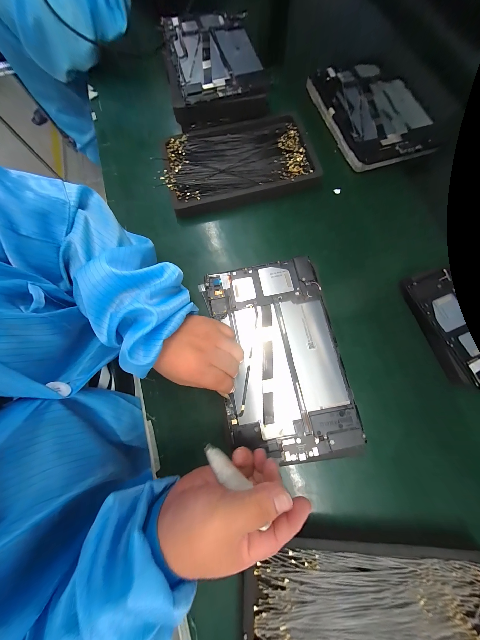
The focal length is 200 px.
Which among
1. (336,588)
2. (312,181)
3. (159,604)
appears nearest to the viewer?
(159,604)

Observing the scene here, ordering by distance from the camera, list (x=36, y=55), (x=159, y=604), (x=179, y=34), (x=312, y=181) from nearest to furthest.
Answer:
(x=159, y=604), (x=312, y=181), (x=179, y=34), (x=36, y=55)

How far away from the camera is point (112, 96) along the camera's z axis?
472mm

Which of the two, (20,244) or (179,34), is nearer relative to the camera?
(20,244)

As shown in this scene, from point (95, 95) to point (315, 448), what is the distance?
749 millimetres

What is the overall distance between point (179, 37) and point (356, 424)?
689mm

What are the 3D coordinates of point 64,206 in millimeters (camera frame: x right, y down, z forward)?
(-166, -107, 191)

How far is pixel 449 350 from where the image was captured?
256mm

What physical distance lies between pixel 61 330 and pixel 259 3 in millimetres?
649

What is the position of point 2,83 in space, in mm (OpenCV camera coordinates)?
(-1405, -1397, 1198)

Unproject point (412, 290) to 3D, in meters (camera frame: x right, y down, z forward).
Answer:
(0.232, -0.039, 0.272)

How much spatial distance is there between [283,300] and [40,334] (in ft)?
0.83

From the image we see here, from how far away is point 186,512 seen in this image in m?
0.15

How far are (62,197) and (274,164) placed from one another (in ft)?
0.99

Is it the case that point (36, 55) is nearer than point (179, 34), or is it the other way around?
point (179, 34)

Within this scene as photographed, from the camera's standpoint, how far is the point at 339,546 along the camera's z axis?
20.8 cm

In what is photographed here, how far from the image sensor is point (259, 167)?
13.37 inches

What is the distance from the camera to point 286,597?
20.2 cm

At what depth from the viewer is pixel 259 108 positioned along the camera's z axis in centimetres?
34.8

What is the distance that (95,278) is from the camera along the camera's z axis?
185mm

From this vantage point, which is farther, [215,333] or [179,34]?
[179,34]

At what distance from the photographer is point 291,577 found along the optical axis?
20.7 cm

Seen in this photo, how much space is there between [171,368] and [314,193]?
0.35 metres
